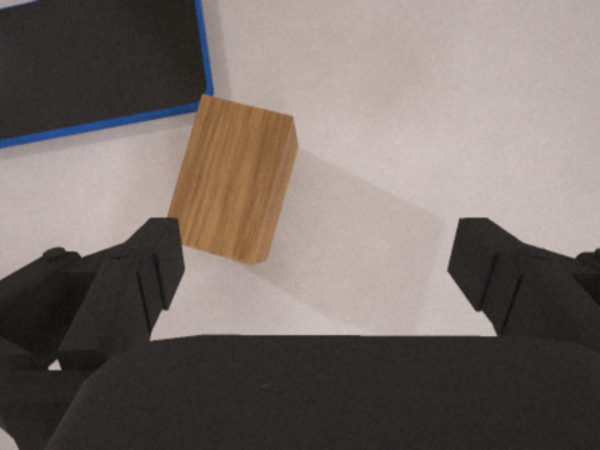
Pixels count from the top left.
### Along the approach direction, how far is the phone @ (x=64, y=70) past the fingertips?
approx. 4.7 in

### From the jaws, how far left or right is the block @ (x=234, y=179)?
left 1.2 in

### Exercise: find the lateral displacement from the fingertips to point (x=370, y=64).
right 1.4 in

### Sideways distance, fingertips to the phone @ (x=64, y=70)?
left 5.1 in

### How much reach is still needed along the approach axis to get level with the block @ (x=234, y=179)?
approx. 1.6 in

